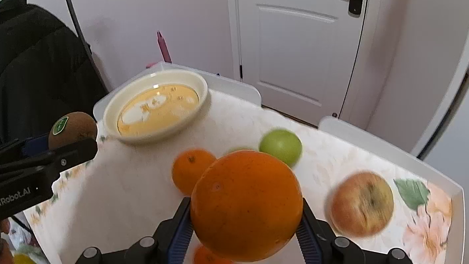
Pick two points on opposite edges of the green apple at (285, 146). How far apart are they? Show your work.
Actual size ≈ 4.9 cm
Edge pixels: (264, 135), (301, 155)
Apparent size = √((301 − 264)² + (155 − 135)²) = 42 px
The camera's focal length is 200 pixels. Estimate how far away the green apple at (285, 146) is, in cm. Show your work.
Depth = focal length × actual size / apparent size = 200 × 4.9 / 42 = 23.3 cm
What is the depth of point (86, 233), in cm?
19.5
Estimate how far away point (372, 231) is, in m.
0.15
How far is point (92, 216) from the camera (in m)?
0.21
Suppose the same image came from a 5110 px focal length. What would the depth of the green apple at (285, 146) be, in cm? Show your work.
Depth = focal length × actual size / apparent size = 5110 × 4.9 / 42 = 596.2 cm
